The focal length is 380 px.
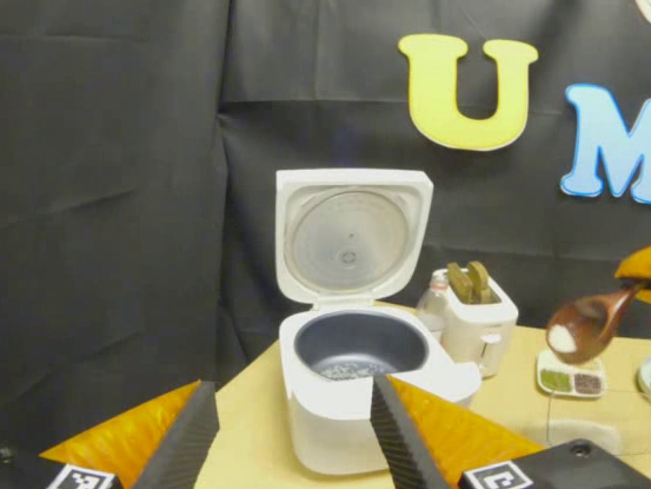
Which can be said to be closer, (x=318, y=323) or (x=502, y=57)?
(x=318, y=323)

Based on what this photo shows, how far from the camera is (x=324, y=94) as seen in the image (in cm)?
94.8

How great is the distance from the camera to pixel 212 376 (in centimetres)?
111.1

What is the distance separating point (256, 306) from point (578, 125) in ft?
3.659

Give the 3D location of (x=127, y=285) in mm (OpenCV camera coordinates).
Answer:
(-463, 117, 797)

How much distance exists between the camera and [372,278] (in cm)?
66.4

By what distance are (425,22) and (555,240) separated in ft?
2.393

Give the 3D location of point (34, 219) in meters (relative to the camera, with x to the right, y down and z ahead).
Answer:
(-0.550, -0.044, 0.559)

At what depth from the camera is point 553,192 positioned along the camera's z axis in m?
0.830

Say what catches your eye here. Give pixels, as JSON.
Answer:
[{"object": "open rice cooker", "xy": [351, 378]}]

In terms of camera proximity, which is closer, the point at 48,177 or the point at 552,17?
the point at 48,177

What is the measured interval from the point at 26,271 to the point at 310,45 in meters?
0.952

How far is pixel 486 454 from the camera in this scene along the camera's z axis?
0.084 meters

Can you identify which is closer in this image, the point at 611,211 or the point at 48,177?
the point at 48,177

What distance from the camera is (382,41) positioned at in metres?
0.857

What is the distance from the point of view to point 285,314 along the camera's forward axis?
3.780ft

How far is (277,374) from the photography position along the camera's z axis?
693 millimetres

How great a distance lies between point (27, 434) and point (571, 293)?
4.583 feet
